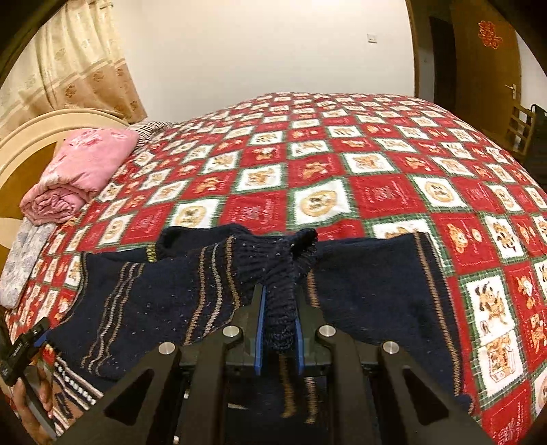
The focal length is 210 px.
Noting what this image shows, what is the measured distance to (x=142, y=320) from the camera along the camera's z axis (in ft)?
0.56

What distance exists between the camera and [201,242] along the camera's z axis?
249 millimetres

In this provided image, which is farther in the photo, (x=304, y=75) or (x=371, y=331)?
(x=304, y=75)

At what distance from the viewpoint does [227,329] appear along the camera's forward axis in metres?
0.08

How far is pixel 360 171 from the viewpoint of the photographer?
309mm

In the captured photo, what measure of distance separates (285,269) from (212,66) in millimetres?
1789

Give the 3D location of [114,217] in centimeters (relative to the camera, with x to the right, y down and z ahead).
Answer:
(-36.4, -4.1, 36.9)

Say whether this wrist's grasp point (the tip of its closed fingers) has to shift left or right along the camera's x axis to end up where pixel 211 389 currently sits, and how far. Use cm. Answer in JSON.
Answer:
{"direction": "left", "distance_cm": 2.1}

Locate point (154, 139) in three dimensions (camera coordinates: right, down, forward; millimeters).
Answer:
(-610, -484, 852)

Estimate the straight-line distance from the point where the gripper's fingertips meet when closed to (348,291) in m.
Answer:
0.07

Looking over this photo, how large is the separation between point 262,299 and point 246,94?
1.78m

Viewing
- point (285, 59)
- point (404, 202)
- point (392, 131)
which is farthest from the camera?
point (285, 59)

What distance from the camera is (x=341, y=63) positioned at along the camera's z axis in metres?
1.27

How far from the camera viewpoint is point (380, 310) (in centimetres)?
14.8

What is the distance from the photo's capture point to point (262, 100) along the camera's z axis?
89.0 cm

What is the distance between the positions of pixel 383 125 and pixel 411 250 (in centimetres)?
46.0

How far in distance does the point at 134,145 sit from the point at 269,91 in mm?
1159

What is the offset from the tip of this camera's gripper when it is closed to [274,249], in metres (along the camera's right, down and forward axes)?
(-0.002, -0.028, 0.004)

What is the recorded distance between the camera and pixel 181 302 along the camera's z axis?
0.18 meters

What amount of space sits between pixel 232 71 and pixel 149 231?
5.304 feet

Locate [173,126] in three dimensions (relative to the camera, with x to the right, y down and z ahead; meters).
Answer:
(-0.570, -0.609, 0.959)

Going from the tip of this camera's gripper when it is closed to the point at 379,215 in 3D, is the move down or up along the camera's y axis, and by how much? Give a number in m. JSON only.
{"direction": "up", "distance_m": 0.061}

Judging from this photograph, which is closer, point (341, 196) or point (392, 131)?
point (341, 196)

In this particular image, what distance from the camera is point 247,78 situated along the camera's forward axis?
1.32 m

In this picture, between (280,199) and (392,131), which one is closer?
(280,199)

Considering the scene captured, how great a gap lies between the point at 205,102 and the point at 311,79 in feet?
2.93

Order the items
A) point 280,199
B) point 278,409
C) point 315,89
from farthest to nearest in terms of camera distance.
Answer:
point 315,89 > point 280,199 > point 278,409
